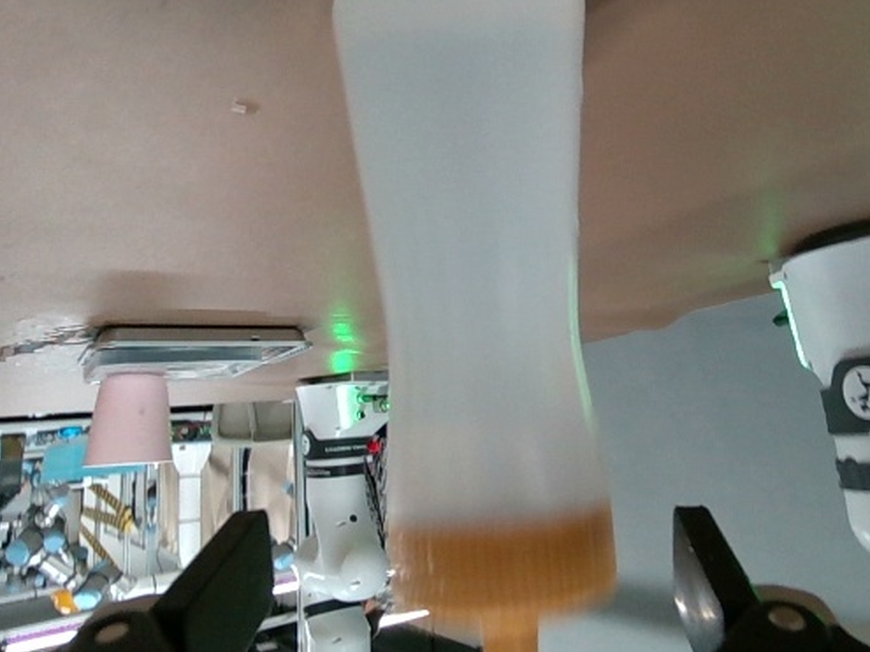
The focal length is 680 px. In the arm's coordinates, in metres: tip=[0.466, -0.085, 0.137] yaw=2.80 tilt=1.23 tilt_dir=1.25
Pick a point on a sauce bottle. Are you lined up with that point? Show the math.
Sauce bottle: at (470, 266)
Going straight down, the gripper lands at: (445, 2)
Error right in the image ≈ 0.004 m
Error up in the image ≈ 0.024 m, after correcting for the viewing angle (in raw pixels, the point is below the landing spot)
Image right, in the arm's axes = (cos(yaw), sin(yaw)) = (cos(2.80), sin(2.80)) = (-0.942, 0.335)
Image up, in the arm's axes = (-sin(yaw), cos(yaw)) = (-0.335, -0.942)
Move = error right × image right + error up × image up = 0.004 × (-0.942, 0.335) + 0.024 × (-0.335, -0.942) = (-0.012, -0.021) m
New position = tip + move = (0.466, -0.085) + (-0.012, -0.021) = (0.454, -0.106) m
Distance to move = √((-0.012)² + (-0.021)²) = 0.024 m
Lined up (within 0.02 m)? 0.024 ≥ 0.02, so no
